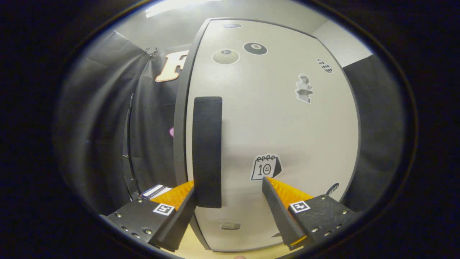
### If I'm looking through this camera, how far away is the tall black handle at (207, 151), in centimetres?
11

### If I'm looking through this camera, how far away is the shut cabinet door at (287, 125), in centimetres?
16

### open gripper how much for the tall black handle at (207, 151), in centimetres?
3

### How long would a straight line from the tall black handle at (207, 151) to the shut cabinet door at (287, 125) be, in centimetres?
12

